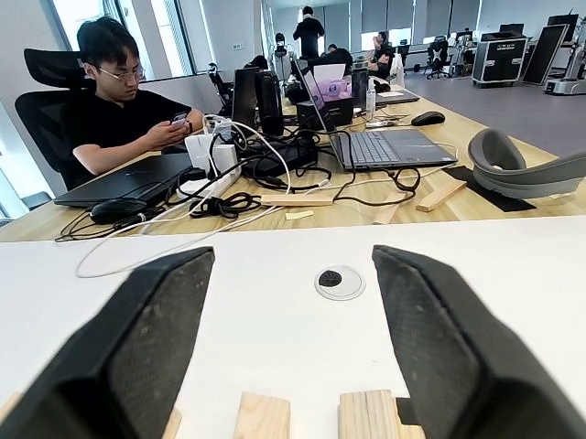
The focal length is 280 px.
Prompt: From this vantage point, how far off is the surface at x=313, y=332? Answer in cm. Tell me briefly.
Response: The surface at x=313, y=332 is at a depth of 26.8 cm.

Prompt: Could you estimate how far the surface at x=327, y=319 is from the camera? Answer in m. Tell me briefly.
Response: The surface at x=327, y=319 has a depth from the camera of 0.279 m.

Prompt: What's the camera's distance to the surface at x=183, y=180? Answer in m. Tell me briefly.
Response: The surface at x=183, y=180 lies at roughly 0.643 m from the camera.

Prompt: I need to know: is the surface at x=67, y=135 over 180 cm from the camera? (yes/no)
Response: no

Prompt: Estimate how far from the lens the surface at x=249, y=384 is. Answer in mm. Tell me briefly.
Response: Looking through the camera, the surface at x=249, y=384 is about 232 mm away.

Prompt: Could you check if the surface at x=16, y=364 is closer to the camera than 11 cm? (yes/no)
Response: no

